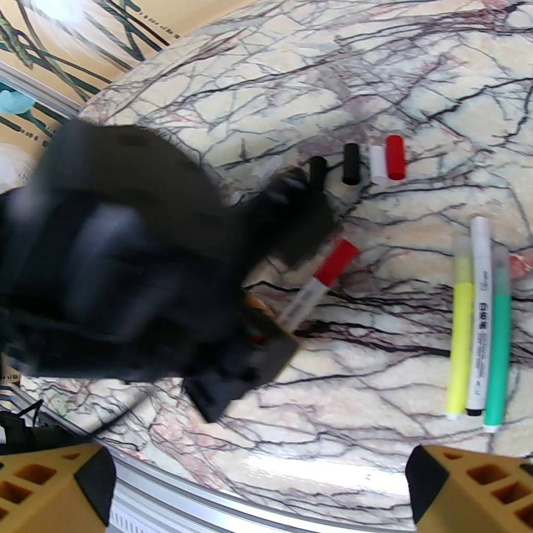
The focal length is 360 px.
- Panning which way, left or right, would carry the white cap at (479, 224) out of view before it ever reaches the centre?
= left
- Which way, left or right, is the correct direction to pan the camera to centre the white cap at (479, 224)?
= right
